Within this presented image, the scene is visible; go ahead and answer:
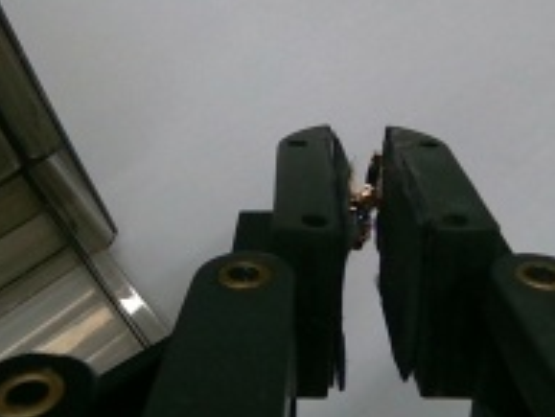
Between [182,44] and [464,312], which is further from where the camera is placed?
[182,44]

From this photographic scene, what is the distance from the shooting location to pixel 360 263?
152 millimetres

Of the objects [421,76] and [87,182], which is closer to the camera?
[87,182]

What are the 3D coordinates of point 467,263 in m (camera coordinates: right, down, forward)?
(0.024, 0.007, 0.078)

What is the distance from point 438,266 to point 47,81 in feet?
0.490

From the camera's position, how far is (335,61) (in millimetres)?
189

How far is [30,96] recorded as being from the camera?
112 mm

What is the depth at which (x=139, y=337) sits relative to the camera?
0.483 ft

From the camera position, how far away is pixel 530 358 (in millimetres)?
63

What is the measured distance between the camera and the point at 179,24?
0.655ft

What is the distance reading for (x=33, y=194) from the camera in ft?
0.435

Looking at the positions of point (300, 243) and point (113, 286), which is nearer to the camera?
point (300, 243)

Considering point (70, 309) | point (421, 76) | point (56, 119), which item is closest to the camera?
point (56, 119)

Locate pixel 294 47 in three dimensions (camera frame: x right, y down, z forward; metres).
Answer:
(0.006, -0.050, 0.193)

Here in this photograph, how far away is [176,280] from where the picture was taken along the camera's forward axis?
154mm

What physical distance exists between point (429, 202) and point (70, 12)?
0.533 feet

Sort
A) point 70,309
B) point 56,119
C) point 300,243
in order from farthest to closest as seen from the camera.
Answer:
point 70,309 > point 56,119 > point 300,243

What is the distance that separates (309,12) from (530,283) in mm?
149

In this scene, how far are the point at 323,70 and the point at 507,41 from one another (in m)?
0.060

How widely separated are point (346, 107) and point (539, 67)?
0.062 metres

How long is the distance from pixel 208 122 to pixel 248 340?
12.2 cm

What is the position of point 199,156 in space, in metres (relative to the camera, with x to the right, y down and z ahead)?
(-0.021, -0.014, 0.173)

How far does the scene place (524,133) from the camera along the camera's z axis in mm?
173
